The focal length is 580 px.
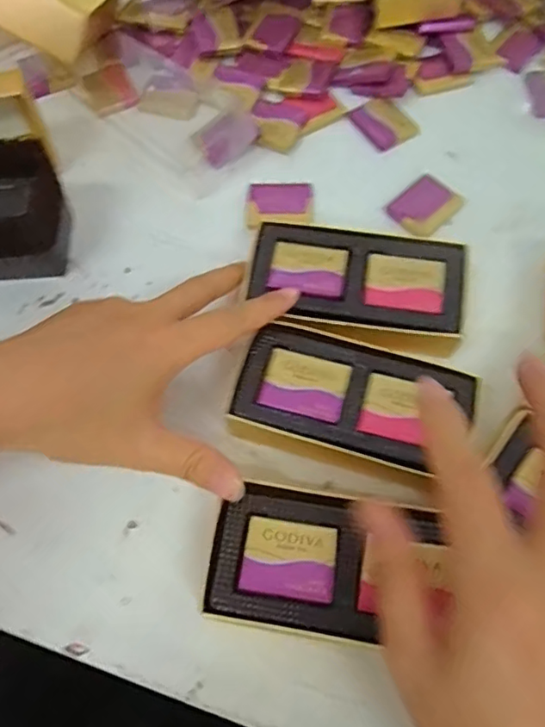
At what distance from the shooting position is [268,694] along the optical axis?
25.2cm

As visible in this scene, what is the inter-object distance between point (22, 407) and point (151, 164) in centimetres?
21.4

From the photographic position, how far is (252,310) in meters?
0.277

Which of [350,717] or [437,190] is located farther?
[437,190]

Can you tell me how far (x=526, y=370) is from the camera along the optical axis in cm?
20.1

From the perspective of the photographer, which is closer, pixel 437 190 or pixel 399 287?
pixel 399 287

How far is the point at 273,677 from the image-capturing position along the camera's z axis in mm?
255

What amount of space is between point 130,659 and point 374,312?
0.660ft

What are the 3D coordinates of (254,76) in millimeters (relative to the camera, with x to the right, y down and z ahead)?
(-13, -200, 402)

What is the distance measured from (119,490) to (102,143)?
0.238 meters

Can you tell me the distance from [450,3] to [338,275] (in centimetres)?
23.0

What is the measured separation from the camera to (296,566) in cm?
24.2

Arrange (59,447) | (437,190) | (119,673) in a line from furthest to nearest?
1. (437,190)
2. (119,673)
3. (59,447)

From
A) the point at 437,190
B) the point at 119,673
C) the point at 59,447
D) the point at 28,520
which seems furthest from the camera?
the point at 437,190

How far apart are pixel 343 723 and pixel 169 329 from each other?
18.8 centimetres

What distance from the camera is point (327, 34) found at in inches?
16.27

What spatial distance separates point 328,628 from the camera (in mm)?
228

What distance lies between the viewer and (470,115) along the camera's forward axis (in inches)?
15.18

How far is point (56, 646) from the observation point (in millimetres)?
261

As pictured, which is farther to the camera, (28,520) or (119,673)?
(28,520)

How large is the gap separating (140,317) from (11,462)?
0.109 metres

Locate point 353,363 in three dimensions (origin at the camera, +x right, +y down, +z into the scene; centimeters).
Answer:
(4.0, 0.0, 28.5)

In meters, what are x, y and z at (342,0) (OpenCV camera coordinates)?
(0.052, -0.269, 0.427)
